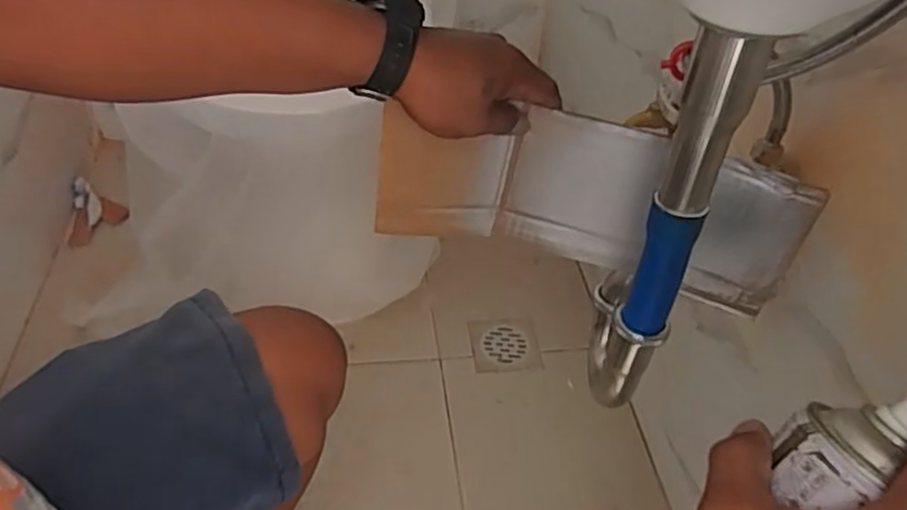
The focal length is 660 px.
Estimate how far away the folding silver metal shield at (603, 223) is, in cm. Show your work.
Endpoints: (380, 150), (800, 246)
Actual size ≈ 33.3 cm
Apparent size = √((800 − 380)² + (246 − 150)²) = 431 px
Depth = focal length × actual size ÷ apparent size = 660 × 33.3 ÷ 431 = 51.0 cm
